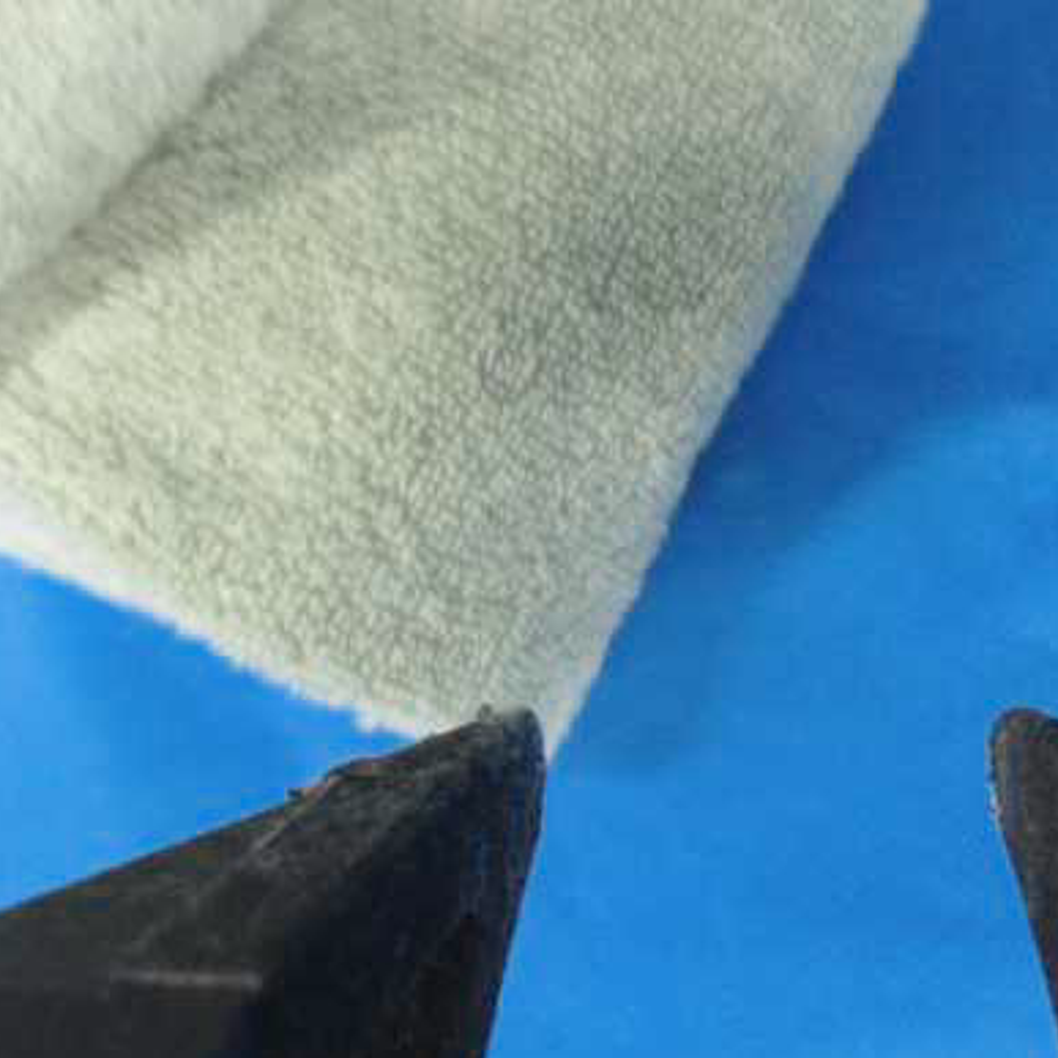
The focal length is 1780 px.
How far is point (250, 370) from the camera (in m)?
0.232
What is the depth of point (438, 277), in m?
0.232
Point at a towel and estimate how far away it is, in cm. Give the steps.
Location: (362, 397)
Edges: (164, 135), (720, 409)
Size in pixels = √((720 − 164)² + (409 − 135)²) = 620 px
Real size ≈ 8.2 cm
Depth = focal length × real size ÷ size in pixels = 1780 × 8.2 ÷ 620 = 23.5 cm
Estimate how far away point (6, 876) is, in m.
0.277
